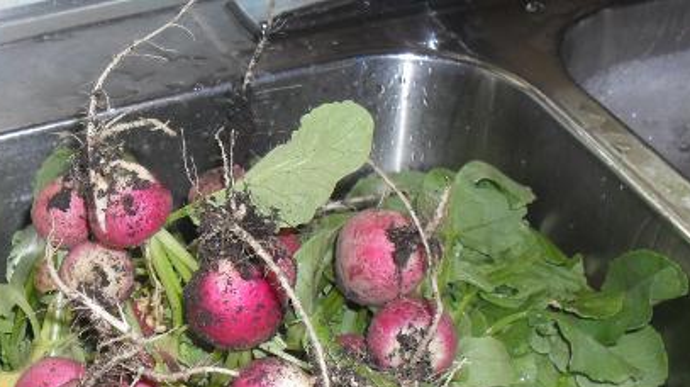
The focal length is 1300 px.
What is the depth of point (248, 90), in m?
0.628
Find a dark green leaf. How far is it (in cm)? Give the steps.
Location: (311, 162)
Edges: (261, 209), (367, 111)
Span in pixels = √((367 − 261)² + (209 − 111)²) = 144 px
True span ≈ 5.5 cm
Distance = focal length × true span / span in pixels = 1300 × 5.5 / 144 = 49.7 cm
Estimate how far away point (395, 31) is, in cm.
66.1
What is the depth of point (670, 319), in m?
0.564
